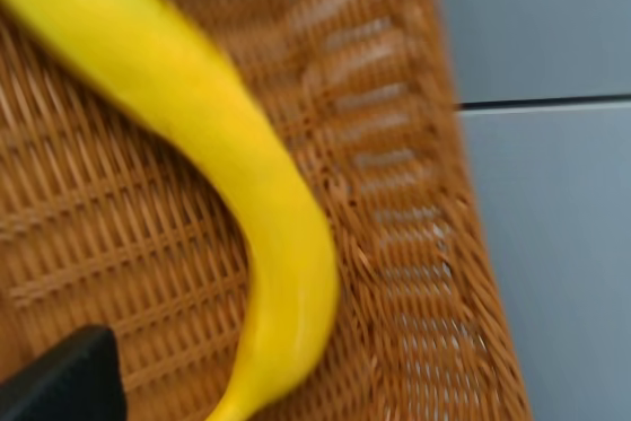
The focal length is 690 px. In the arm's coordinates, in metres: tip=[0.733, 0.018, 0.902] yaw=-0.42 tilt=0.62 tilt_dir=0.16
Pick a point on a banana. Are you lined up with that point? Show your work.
Banana: at (227, 147)
Going straight down, the gripper lands at: (134, 223)
Error right in the image: about 0.025 m
Error up in the image: about 0.029 m
Image right, in the arm's axes = (cos(yaw), sin(yaw)) = (cos(-0.42), sin(-0.42)) = (0.913, -0.408)
Image up, in the arm's axes = (-sin(yaw), cos(yaw)) = (0.408, 0.913)
Move = error right * image right + error up * image up = 0.025 * (0.913, -0.408) + 0.029 * (0.408, 0.913) = (0.035, 0.016) m
Target = tip + move = (0.733, 0.018) + (0.035, 0.016) = (0.768, 0.034) m
Distance to move = sqrt(0.035^2 + 0.016^2) = 0.038 m
Lined up (within 0.02 m)? 0.038 >= 0.02, so no
